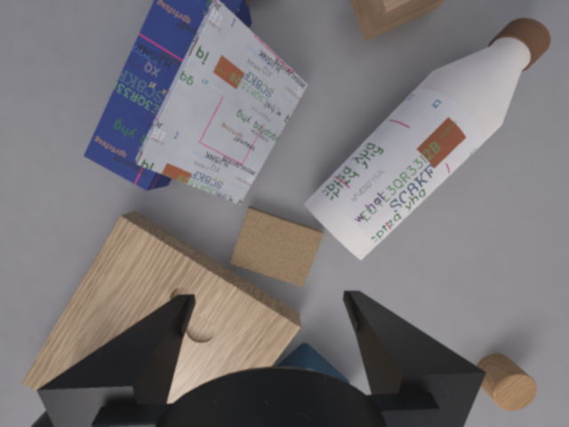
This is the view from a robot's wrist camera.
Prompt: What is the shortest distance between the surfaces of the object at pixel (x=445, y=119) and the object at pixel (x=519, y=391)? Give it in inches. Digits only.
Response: 6.7

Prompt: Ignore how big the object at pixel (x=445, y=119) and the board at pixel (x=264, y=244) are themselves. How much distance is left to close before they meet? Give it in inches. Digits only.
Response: 0.3

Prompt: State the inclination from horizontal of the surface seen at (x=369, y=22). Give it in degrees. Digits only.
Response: 90

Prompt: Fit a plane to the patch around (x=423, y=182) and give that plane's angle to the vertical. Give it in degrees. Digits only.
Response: 67

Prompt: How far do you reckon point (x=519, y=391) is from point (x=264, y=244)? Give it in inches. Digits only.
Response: 9.9

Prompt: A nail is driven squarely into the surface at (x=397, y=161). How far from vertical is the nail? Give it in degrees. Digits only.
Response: 21

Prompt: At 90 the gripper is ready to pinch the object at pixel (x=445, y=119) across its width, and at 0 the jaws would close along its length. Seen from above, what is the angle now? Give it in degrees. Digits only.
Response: 47

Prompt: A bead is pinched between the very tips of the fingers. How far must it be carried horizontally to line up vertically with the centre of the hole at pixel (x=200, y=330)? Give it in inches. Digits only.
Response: 3.5

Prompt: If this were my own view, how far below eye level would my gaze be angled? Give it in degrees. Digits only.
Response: 79

